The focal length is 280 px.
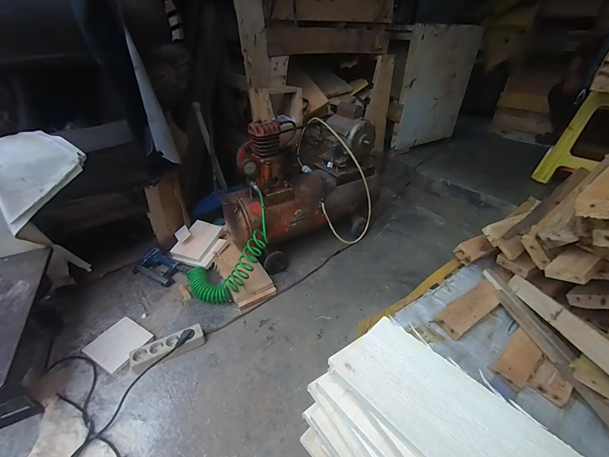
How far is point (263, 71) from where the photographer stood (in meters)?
1.162

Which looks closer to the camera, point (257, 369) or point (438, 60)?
point (257, 369)

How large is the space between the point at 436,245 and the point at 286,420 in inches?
37.08

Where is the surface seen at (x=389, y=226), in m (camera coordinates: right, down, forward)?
(0.420, -0.010, 1.393)

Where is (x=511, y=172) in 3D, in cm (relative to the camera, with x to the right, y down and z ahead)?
(118.5, -32.1, 162.0)

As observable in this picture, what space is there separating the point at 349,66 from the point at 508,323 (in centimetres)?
137.3

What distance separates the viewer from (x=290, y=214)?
1.043 meters

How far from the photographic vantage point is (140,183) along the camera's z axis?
100.4 centimetres

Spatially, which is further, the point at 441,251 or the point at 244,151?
the point at 441,251

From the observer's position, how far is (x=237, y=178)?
166.4 centimetres

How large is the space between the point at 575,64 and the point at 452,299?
86.94 inches

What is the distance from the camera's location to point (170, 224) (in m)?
1.188

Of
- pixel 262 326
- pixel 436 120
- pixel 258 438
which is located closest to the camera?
pixel 258 438

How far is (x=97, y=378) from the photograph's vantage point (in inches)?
30.07

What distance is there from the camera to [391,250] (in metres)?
1.236

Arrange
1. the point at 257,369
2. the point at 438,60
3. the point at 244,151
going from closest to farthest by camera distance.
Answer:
the point at 257,369, the point at 244,151, the point at 438,60

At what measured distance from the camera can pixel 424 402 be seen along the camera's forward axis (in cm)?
42.6

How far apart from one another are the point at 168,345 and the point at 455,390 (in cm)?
74.1

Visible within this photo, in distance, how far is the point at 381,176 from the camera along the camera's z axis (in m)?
1.746

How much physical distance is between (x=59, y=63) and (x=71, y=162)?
1.082ft

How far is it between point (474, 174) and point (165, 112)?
1593mm

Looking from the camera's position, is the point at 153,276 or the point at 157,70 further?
the point at 153,276

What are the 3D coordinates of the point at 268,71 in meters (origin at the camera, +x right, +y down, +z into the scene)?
(-0.151, -0.646, 1.170)
